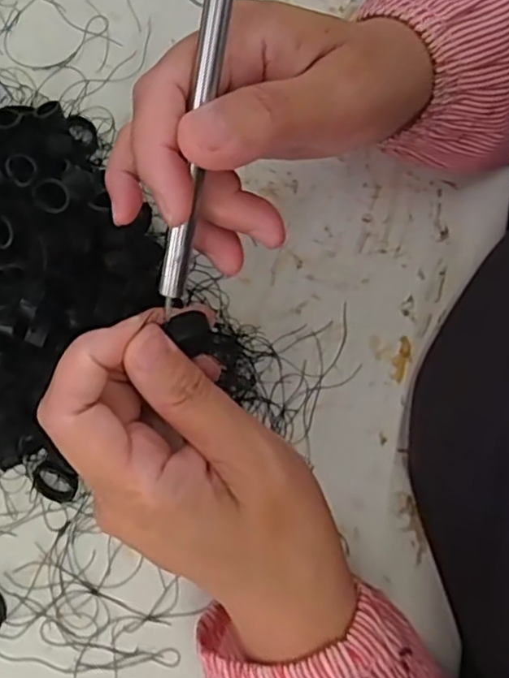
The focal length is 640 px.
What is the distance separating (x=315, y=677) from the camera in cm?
24.2

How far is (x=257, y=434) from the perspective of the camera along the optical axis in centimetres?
22.9

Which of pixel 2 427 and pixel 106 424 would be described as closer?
pixel 106 424

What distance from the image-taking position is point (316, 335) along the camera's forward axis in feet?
1.088

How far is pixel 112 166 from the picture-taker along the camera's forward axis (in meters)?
0.237

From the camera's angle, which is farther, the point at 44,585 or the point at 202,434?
the point at 44,585

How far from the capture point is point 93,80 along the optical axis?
31.2 cm

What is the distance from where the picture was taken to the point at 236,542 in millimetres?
220

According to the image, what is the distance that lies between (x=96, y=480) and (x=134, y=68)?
217 millimetres

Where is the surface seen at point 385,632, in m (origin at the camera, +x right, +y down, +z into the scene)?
(0.039, 0.094, 0.252)

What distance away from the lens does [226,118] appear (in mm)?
183

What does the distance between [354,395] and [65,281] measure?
15.2 cm

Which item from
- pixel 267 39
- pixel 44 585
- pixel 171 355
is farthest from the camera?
pixel 44 585

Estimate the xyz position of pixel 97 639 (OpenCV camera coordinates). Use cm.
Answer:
(-7.4, 13.0, 31.0)

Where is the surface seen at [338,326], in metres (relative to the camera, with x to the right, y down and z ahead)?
(0.039, -0.009, 0.334)

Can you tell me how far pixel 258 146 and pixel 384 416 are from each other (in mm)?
183

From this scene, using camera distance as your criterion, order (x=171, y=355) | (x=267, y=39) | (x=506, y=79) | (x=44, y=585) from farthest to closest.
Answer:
(x=44, y=585) > (x=506, y=79) > (x=171, y=355) > (x=267, y=39)

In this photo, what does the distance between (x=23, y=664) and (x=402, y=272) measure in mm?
254

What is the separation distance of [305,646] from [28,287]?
0.537ft

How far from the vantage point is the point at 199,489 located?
0.219 meters

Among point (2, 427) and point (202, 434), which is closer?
point (202, 434)

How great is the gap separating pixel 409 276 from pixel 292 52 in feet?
0.543

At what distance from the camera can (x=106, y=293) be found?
0.273m
